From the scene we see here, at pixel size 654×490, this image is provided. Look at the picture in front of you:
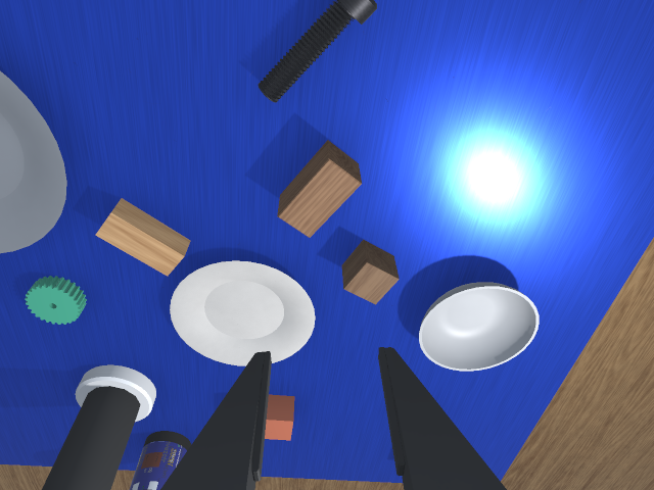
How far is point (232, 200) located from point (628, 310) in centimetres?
165.9

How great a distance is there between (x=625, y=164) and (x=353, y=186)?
0.25m

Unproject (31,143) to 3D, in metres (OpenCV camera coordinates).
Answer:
(-0.244, -0.084, 0.385)

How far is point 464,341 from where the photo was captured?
52.8cm

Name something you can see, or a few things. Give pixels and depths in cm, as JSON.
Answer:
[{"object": "plate", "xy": [241, 312], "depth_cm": 50.4}, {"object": "bolt", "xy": [314, 45], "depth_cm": 33.2}, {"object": "gear", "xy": [55, 300], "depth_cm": 47.3}, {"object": "block", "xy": [319, 189], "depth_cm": 37.9}, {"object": "bowl", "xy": [478, 327], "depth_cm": 52.3}, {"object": "cube", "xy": [369, 272], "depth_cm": 43.2}]

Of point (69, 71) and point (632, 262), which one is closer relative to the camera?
point (69, 71)

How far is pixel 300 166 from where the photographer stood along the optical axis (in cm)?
41.1

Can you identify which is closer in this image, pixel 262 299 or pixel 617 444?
pixel 262 299

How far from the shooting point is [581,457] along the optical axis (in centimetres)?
213.9

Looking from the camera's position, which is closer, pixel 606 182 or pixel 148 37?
pixel 148 37

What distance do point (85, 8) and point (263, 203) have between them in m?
0.20

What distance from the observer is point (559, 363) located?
56.7 centimetres

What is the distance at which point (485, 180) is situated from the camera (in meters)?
0.42

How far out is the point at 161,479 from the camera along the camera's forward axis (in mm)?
579

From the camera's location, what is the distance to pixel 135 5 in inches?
13.23

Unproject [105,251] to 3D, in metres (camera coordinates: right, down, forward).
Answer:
(-0.218, 0.007, 0.459)

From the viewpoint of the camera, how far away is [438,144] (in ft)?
1.32

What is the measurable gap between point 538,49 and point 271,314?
35.0cm
